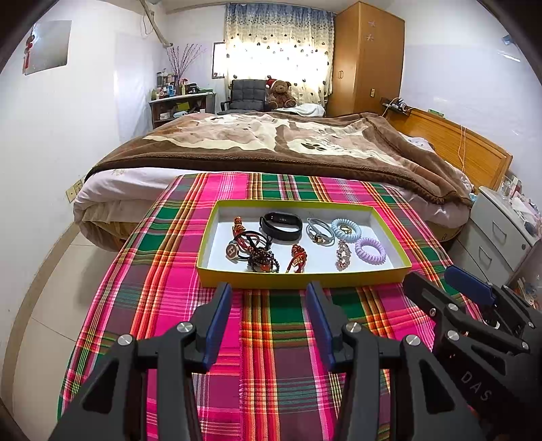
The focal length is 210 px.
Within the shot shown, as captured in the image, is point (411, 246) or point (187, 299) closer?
point (187, 299)

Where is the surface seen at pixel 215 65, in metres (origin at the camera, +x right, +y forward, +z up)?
(-0.651, 1.934, 2.113)

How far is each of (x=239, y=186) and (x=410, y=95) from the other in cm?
213.3

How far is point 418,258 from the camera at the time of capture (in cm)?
28.9

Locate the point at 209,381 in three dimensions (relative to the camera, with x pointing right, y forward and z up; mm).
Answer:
(-54, 152, -137)

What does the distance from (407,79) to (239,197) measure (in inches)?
90.68

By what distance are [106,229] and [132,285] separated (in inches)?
21.75

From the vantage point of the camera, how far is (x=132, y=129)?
5.218 feet

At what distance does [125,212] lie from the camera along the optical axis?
57.0 cm

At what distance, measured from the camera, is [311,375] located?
0.535ft

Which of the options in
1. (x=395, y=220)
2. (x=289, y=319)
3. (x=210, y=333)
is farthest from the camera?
(x=395, y=220)

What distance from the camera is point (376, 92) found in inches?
60.28

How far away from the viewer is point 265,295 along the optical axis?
9.24 inches

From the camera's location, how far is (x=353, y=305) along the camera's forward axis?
0.743ft

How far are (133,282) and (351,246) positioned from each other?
1.044 feet

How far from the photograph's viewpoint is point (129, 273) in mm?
235
